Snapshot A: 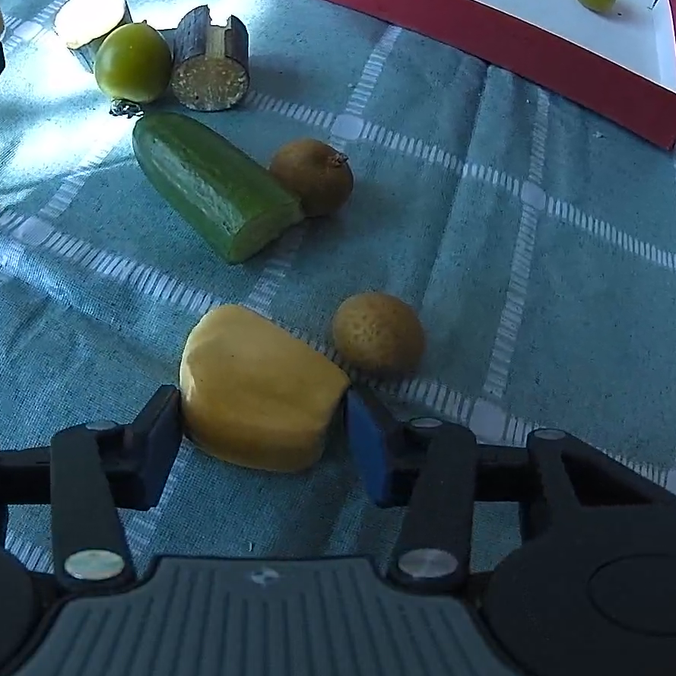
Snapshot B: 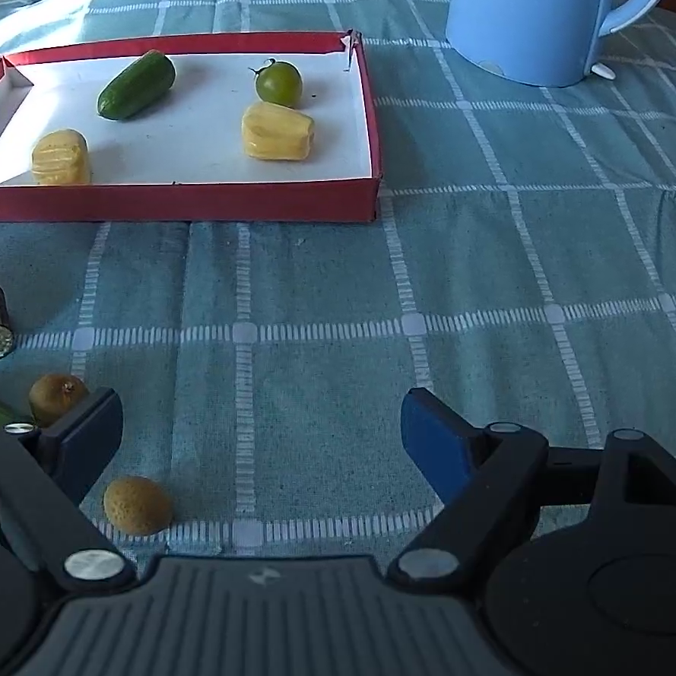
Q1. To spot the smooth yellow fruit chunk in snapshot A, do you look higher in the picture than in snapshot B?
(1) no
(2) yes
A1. 1

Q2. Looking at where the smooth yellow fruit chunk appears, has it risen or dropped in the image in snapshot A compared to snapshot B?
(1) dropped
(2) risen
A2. 1

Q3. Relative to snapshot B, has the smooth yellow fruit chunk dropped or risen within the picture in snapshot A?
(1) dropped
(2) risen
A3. 1

